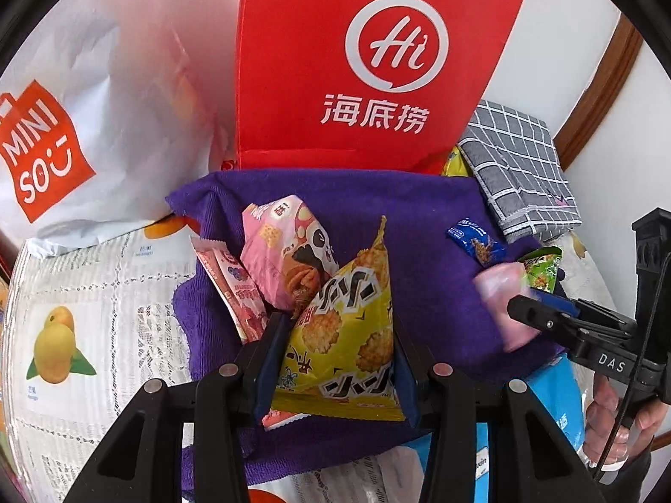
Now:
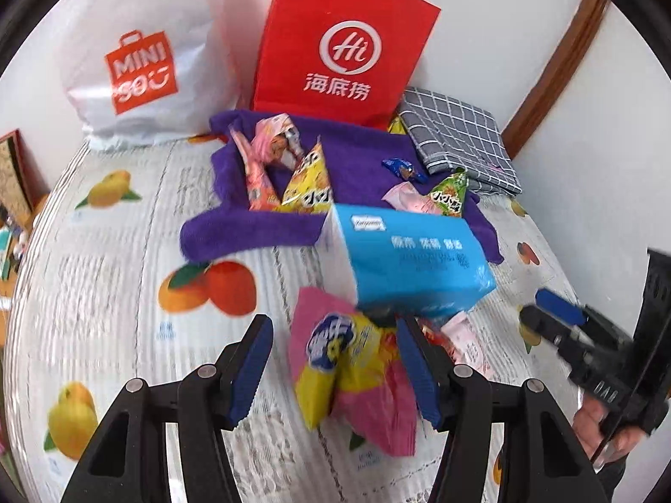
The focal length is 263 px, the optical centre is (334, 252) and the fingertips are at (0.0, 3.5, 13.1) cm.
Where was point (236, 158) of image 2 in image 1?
[218, 310]
